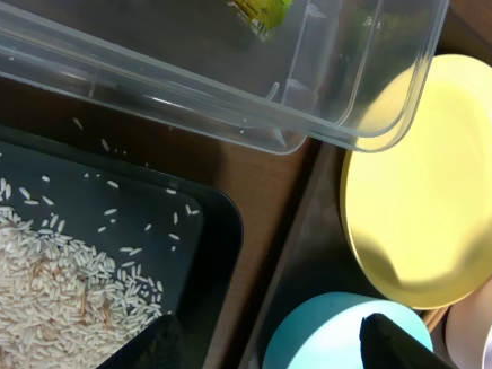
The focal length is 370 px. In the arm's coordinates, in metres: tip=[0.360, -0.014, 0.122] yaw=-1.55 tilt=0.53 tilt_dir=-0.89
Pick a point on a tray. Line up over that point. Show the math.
Tray: at (317, 269)
Where the gripper would land: (173, 233)
Gap right in the picture ≈ 0.096 m
Gap up in the picture ≈ -0.033 m
Picture right, in the arm's axes = (cos(yaw), sin(yaw)) = (cos(-1.55), sin(-1.55)) = (0.021, -1.000)
Picture up, in the arm's axes = (-sin(yaw), cos(yaw)) = (1.000, 0.021)
Move = gap right · picture right + gap up · picture up = 0.096 · (0.021, -1.000) + (-0.033) · (1.000, 0.021) = (-0.031, -0.097) m
New position = tip + move = (0.360, -0.014) + (-0.031, -0.097) = (0.329, -0.111) m
Distance to move = √((-0.031)² + (-0.097)²) = 0.102 m
Lined up to begin with (within 0.02 m)? 0.102 ≥ 0.02, so no
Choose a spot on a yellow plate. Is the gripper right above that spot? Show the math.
Yellow plate: at (436, 191)
Where the gripper would land: (173, 233)
Gap right in the picture ≈ 0.201 m
Gap up in the picture ≈ 0.018 m
Picture right, in the arm's axes = (cos(yaw), sin(yaw)) = (cos(-1.55), sin(-1.55)) = (0.021, -1.000)
Picture up, in the arm's axes = (-sin(yaw), cos(yaw)) = (1.000, 0.021)
Move = gap right · picture right + gap up · picture up = 0.201 · (0.021, -1.000) + 0.018 · (1.000, 0.021) = (0.022, -0.201) m
New position = tip + move = (0.360, -0.014) + (0.022, -0.201) = (0.382, -0.215) m
Distance to move = √(0.022² + (-0.201)²) = 0.202 m
Lined up (within 0.02 m)? 0.202 ≥ 0.02, so no
